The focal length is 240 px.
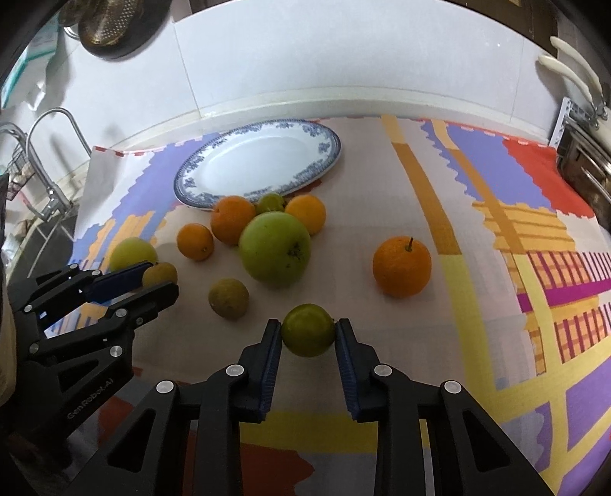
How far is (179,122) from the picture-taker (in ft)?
1.17

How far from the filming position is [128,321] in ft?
0.31

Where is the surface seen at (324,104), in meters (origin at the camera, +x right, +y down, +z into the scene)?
(0.029, -0.227, 0.325)

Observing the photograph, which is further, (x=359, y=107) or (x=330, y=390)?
(x=359, y=107)

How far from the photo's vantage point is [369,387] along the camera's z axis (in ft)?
0.22

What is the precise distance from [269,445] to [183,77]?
0.49m

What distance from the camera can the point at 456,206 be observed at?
0.669 ft

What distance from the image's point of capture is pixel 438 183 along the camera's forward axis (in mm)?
229

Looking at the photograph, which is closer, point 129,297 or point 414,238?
point 129,297

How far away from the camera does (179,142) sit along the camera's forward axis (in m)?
0.37

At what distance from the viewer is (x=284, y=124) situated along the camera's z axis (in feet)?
1.10

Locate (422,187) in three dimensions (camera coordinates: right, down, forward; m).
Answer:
(0.123, -0.066, 0.225)

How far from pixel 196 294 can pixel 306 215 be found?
10.7 centimetres

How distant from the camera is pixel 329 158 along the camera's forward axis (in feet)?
0.82

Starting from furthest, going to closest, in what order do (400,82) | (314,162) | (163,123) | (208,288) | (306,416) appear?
1. (163,123)
2. (400,82)
3. (314,162)
4. (208,288)
5. (306,416)

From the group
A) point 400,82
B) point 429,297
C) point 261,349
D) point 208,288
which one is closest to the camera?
point 261,349

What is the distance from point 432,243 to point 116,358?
22.4 centimetres

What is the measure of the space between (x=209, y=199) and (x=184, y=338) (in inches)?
5.67

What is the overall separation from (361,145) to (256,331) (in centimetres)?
25.8

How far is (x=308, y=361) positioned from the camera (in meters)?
0.13

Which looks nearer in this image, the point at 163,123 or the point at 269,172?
the point at 269,172

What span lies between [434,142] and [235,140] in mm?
301

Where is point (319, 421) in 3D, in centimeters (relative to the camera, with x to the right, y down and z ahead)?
(0.8, 9.9, 10.9)
